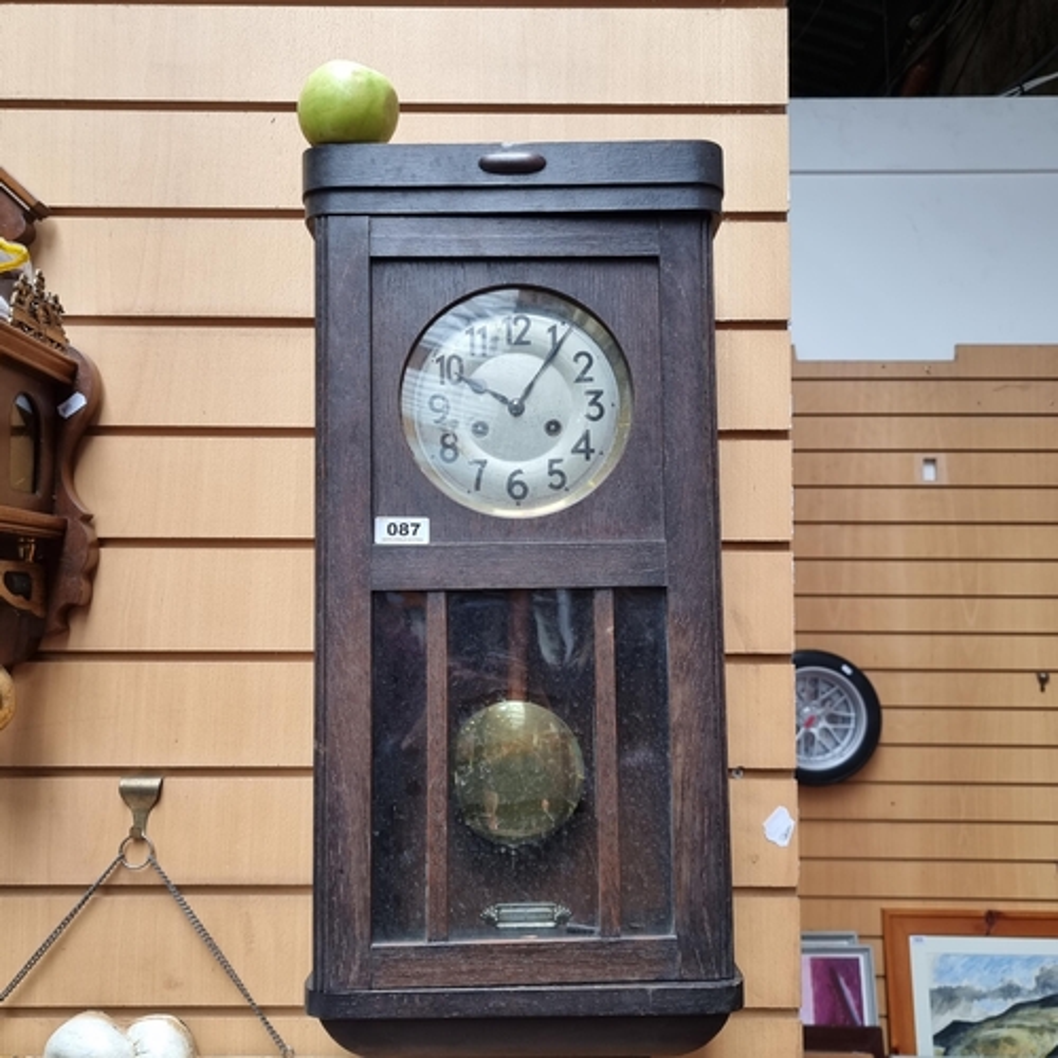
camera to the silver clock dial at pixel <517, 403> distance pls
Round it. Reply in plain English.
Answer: I'd say 4 feet.
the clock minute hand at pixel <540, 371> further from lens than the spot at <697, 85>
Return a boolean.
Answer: false
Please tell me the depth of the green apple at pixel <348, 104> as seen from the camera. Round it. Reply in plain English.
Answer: 4 feet, roughly.
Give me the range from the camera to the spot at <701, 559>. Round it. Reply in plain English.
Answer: The spot at <701, 559> sits about 4 feet away.
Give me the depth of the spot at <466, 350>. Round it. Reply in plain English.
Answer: Roughly 4 feet.
